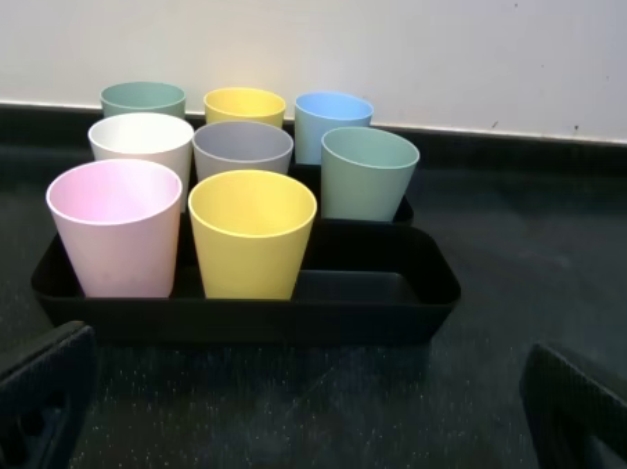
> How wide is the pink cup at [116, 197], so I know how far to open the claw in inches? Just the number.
2.5
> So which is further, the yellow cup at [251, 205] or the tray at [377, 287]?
tray
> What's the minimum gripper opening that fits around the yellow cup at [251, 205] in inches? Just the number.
2.5
